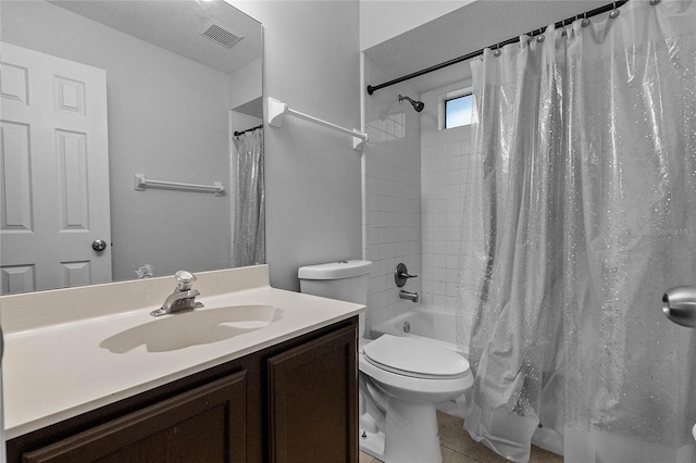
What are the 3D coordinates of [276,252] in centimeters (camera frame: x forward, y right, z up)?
(145, -31, -9)

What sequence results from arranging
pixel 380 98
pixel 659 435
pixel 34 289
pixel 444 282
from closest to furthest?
pixel 34 289 → pixel 659 435 → pixel 380 98 → pixel 444 282

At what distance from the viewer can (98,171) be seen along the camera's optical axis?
3.14ft

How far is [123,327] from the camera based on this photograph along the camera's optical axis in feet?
2.85

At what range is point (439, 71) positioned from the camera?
86.2 inches

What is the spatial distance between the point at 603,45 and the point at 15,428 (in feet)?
6.75

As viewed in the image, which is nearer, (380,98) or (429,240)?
(380,98)

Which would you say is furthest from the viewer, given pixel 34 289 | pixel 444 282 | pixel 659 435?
pixel 444 282

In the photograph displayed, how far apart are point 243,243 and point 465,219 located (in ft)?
3.56

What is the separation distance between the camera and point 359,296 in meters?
1.59

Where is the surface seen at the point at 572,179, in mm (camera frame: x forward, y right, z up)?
(1426, 965, 222)

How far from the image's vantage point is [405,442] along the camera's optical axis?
1.43 meters

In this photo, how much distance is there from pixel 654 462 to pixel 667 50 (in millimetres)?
1544

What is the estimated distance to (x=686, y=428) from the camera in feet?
3.95

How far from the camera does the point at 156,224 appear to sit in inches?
42.9

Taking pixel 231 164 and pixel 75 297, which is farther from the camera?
pixel 231 164

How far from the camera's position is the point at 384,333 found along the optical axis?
2006 mm

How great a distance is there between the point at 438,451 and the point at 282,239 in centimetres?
114

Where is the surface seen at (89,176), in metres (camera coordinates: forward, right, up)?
(0.94, -0.73, 0.16)

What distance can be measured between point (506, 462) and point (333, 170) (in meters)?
1.57

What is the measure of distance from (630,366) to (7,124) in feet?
6.95

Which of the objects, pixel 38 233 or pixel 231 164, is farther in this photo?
pixel 231 164

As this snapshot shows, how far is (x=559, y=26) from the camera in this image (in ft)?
4.87
